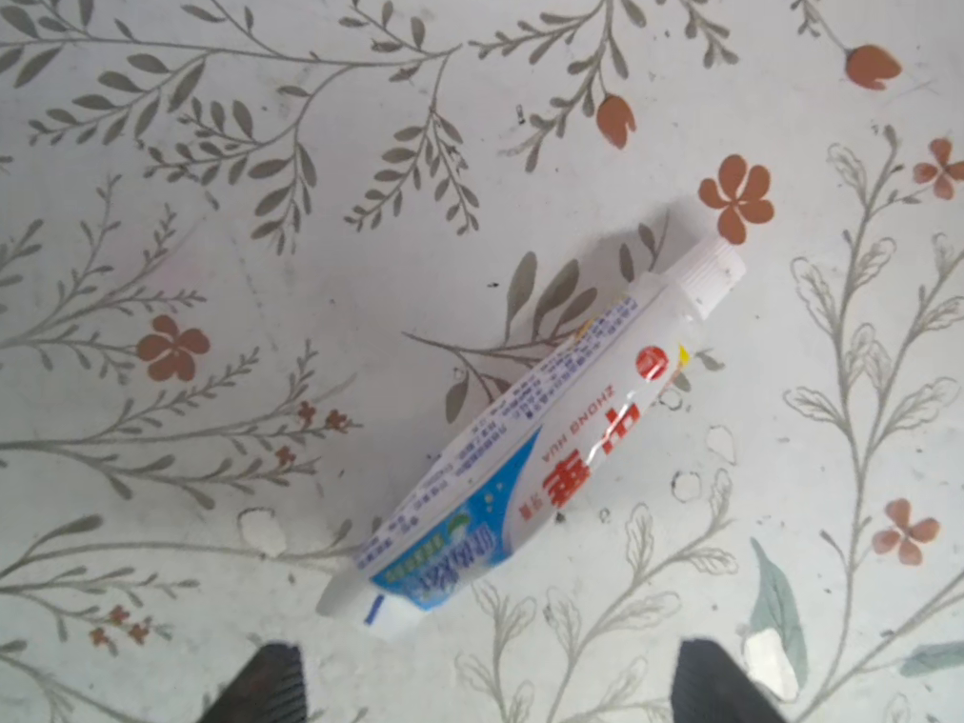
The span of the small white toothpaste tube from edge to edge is 2.3 cm.
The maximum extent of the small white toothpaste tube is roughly 10.5 cm.
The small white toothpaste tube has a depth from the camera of 12.4 cm.
